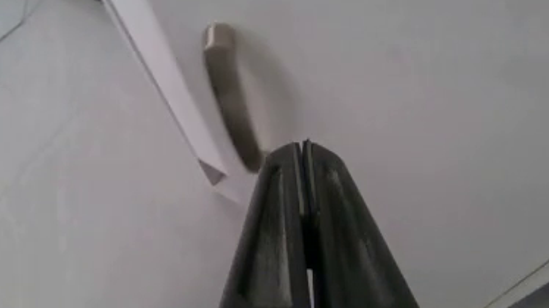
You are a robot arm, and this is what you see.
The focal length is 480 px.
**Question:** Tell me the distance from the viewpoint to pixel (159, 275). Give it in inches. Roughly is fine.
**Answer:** 40

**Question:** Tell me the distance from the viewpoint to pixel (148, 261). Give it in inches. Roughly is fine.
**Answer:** 41

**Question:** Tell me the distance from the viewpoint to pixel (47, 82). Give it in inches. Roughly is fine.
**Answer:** 51

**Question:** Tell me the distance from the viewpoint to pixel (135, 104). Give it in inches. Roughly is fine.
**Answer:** 48

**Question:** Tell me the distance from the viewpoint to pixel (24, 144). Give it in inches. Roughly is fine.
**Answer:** 48

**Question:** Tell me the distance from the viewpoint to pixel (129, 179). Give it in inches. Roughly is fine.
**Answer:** 44

